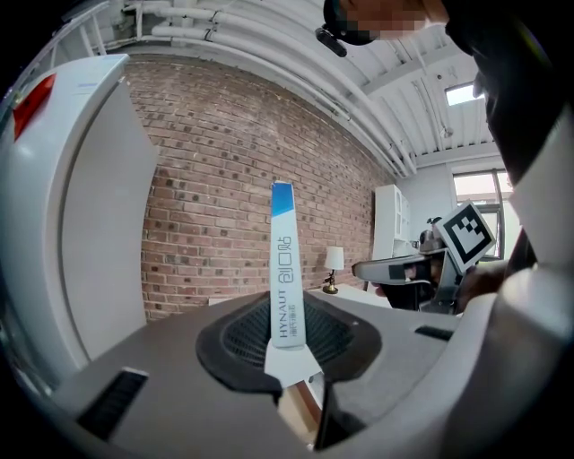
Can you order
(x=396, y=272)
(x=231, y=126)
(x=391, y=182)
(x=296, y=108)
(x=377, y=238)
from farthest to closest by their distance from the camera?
1. (x=391, y=182)
2. (x=377, y=238)
3. (x=296, y=108)
4. (x=231, y=126)
5. (x=396, y=272)

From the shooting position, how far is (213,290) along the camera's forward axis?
2.326 ft

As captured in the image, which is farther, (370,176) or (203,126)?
(370,176)

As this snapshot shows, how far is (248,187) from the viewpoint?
2.664ft

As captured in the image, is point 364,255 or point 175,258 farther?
point 364,255

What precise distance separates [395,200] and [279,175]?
140.2 centimetres

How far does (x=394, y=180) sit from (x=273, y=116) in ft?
8.701

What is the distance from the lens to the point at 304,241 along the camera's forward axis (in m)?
1.047

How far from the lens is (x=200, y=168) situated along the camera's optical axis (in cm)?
65.7

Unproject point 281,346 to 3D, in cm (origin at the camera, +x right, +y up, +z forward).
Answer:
(-0.4, -8.4, 7.9)

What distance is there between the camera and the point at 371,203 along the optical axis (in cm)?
163.1

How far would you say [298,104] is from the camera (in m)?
0.999

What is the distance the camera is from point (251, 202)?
0.825 metres

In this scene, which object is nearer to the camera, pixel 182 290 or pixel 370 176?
pixel 182 290

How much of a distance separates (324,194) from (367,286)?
143.1 centimetres

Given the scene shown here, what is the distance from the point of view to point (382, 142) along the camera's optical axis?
4.540 ft

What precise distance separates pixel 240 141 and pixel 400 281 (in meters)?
1.004

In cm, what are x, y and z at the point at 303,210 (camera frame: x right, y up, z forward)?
(13.1, 15.1, 103.5)

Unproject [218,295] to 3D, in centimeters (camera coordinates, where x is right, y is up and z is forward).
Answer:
(-41.3, -39.9, 72.3)

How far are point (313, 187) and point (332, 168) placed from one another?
0.347m

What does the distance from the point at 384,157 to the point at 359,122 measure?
0.869m

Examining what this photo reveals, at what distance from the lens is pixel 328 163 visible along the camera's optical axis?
1.185m

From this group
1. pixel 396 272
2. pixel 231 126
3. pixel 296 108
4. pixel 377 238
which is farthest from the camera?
pixel 377 238
